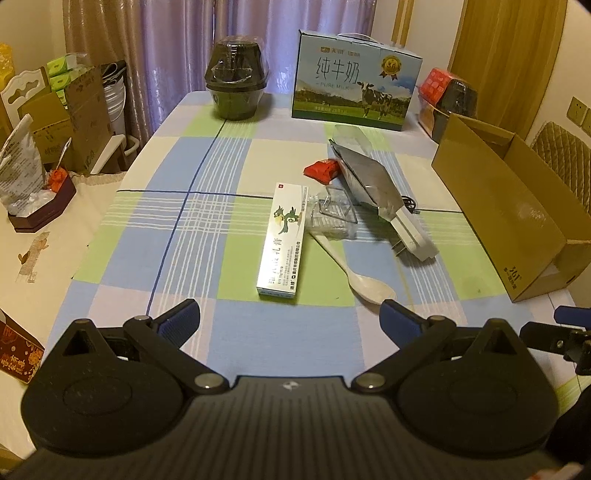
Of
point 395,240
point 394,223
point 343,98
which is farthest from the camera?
point 343,98

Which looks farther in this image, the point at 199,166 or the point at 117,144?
the point at 117,144

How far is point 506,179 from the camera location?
11.99 inches

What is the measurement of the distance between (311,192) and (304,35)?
0.332 meters

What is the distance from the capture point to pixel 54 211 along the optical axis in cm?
64.2

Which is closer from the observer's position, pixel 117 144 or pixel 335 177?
pixel 335 177

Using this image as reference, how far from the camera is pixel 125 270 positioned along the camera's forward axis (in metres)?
0.282

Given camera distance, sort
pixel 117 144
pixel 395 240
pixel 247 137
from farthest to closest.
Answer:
pixel 117 144, pixel 247 137, pixel 395 240

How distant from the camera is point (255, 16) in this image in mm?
1078

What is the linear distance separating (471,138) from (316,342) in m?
0.409

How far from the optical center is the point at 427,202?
1.409ft

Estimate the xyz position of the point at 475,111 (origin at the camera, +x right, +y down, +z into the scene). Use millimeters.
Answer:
(444, -300, 507)

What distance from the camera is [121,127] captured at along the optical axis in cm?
124.4

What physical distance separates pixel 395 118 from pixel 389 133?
0.139 feet

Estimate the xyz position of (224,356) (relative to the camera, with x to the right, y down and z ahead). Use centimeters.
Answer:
(-6.1, 11.1, 23.3)

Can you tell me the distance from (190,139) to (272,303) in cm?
37.5

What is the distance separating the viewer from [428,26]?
66.2cm

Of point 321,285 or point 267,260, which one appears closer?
point 267,260

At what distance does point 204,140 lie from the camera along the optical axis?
0.487 meters

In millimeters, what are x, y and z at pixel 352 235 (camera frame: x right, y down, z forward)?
(82, -1, 360)

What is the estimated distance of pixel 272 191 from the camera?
1.325 ft

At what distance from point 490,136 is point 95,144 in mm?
1380

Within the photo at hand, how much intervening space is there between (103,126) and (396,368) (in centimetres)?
143.5
